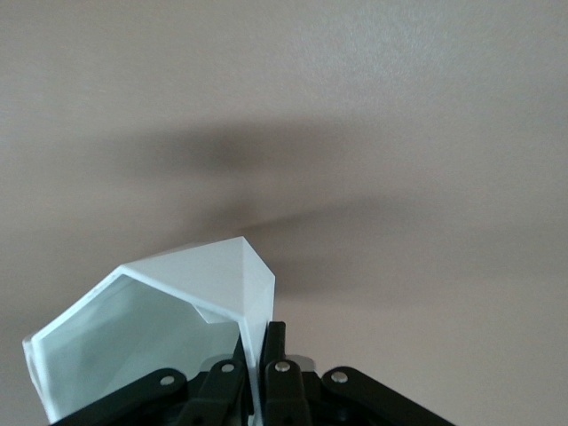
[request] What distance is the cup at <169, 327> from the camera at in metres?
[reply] 0.187 m
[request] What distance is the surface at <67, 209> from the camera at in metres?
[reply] 0.242 m
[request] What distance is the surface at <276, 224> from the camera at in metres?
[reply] 0.232 m
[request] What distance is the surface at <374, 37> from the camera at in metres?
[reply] 0.190 m
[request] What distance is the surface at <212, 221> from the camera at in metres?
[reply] 0.235 m
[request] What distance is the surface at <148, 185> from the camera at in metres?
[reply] 0.231 m
